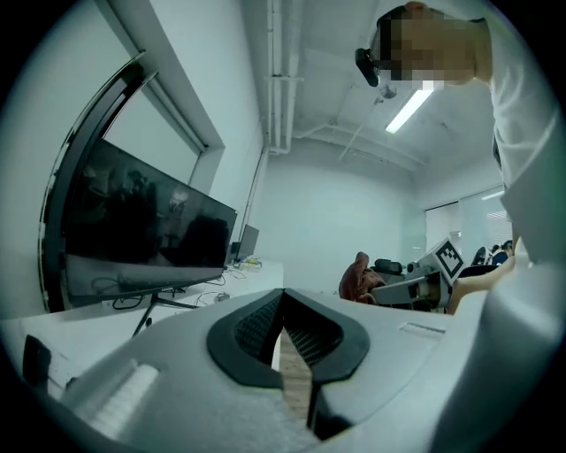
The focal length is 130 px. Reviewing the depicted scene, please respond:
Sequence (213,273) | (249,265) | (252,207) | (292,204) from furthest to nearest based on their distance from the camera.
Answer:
(292,204) → (252,207) → (249,265) → (213,273)

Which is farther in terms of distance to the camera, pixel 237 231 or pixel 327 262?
pixel 327 262

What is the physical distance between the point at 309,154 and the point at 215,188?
224.3 cm

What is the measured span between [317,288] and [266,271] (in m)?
1.26

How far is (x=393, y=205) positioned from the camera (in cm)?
248.5

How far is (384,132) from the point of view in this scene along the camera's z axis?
2.03m

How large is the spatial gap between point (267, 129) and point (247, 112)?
825 millimetres

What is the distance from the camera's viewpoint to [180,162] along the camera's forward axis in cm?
78.5

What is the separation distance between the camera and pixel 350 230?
2377 mm

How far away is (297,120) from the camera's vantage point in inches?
91.66

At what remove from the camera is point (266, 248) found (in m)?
2.28

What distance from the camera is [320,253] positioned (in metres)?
2.30

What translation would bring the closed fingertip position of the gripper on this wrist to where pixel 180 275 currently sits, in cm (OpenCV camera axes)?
(-37.4, 13.6, 29.3)

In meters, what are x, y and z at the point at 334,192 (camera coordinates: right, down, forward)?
(1.041, -0.614, 2.469)

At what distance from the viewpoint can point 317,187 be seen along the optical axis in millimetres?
2470

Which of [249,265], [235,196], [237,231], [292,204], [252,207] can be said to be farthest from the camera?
[292,204]

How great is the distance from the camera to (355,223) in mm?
2397

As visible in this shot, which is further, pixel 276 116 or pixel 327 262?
pixel 327 262

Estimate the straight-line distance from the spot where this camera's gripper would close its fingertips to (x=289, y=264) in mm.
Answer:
2251

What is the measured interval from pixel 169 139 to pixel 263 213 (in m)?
1.82

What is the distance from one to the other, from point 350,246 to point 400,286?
8.163ft

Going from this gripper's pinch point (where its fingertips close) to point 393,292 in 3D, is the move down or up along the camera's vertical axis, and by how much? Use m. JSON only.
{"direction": "down", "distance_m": 0.048}

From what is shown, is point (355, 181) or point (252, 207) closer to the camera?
point (252, 207)

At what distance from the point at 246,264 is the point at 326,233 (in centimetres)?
161.6

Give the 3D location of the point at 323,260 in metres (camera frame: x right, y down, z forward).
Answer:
(0.750, 0.659, 2.288)

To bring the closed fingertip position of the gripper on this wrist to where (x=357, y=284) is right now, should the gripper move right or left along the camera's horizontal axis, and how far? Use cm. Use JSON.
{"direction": "right", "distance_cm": 11.6}

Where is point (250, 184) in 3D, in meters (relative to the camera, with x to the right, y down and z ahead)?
(-0.494, -0.637, 2.082)
